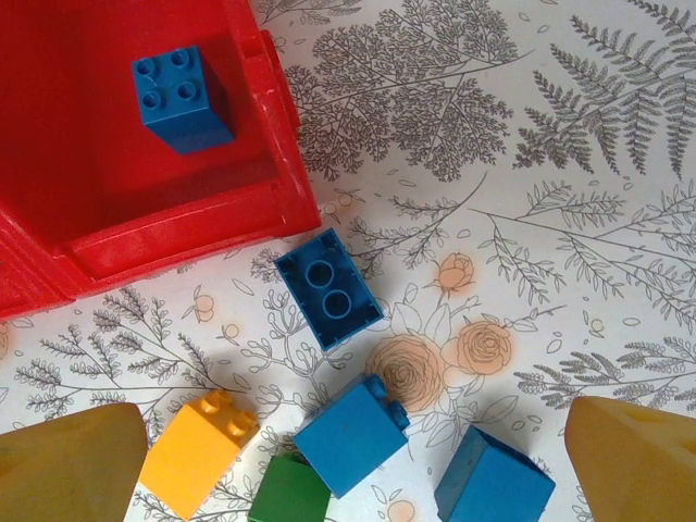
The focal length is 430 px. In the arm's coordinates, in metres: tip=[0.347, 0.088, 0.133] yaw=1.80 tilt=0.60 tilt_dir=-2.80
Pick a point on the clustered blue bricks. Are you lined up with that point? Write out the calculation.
Clustered blue bricks: pixel (350, 436)
Where the gripper would land if it went straight down: (370, 374)
Gap right in the picture ≈ -0.009 m
Gap up in the picture ≈ -0.024 m
Picture right, in the arm's axes = (cos(yaw), sin(yaw)) = (cos(1.80), sin(1.80)) = (-0.227, 0.974)
Picture up, in the arm's axes = (-sin(yaw), cos(yaw)) = (-0.974, -0.227)
Move = gap right · picture right + gap up · picture up = -0.009 · (-0.227, 0.974) + (-0.024) · (-0.974, -0.227) = (0.025, -0.003) m
New position = tip + move = (0.347, 0.088) + (0.025, -0.003) = (0.372, 0.085) m
Length of the move = √(0.025² + (-0.003)²) = 0.025 m
Lined up (within 0.02 m)? 0.025 ≥ 0.02, so no
